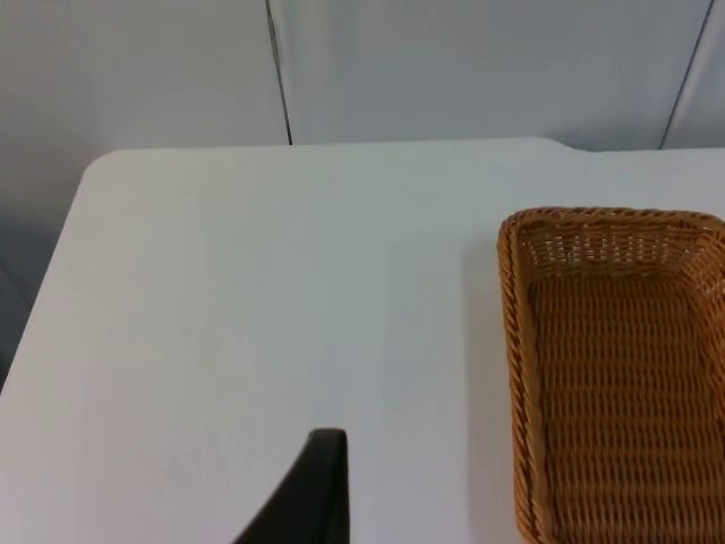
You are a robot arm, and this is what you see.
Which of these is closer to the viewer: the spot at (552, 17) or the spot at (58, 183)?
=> The spot at (552, 17) is in front.
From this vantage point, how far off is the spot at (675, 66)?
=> Depth: 0.670 m.
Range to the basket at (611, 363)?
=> Somewhere near 0.536 m.
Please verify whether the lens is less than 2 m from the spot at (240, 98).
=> yes
